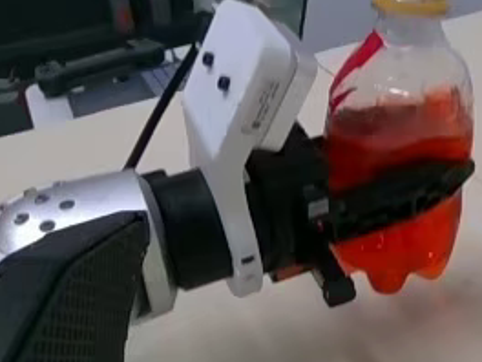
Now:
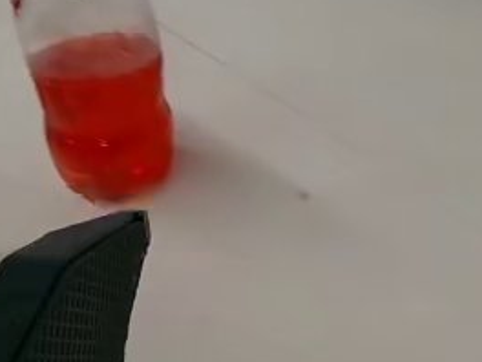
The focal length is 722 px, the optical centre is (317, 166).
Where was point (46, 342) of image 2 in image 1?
on the gripper
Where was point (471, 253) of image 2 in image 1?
out of view
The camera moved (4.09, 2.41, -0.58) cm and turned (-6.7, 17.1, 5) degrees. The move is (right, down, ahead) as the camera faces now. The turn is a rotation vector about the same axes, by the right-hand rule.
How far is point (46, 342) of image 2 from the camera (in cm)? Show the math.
In image 1: it moves with the camera, so can't triangulate
Estimated depth ≈ 6.9 cm
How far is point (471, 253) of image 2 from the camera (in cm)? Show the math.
In image 1: out of view, so can't triangulate
Estimated depth ≈ 33.2 cm
